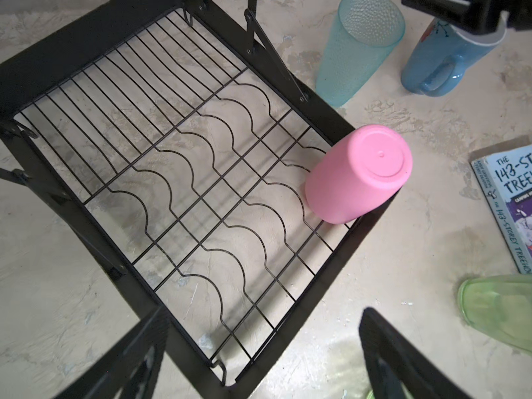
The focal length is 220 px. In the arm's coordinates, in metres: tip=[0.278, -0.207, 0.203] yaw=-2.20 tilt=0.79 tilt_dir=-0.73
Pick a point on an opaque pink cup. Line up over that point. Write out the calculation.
Opaque pink cup: pixel (363, 169)
Where the gripper would land: (250, 290)
Offset right in the image ≈ 0.089 m
Offset up in the image ≈ 0.095 m
Image right, in the arm's axes = (cos(yaw), sin(yaw)) = (cos(-2.20), sin(-2.20)) = (-0.589, -0.808)
Image up, in the arm's axes = (-sin(yaw), cos(yaw)) = (0.808, -0.589)
Move = offset right × image right + offset up × image up = 0.089 × (-0.589, -0.808) + 0.095 × (0.808, -0.589) = (0.024, -0.128) m
Target = tip + move = (0.278, -0.207) + (0.024, -0.128) = (0.302, -0.335) m
Distance to move = √(0.024² + (-0.128)²) = 0.130 m
Lined up to begin with (within 0.02 m)? 0.130 ≥ 0.02, so no
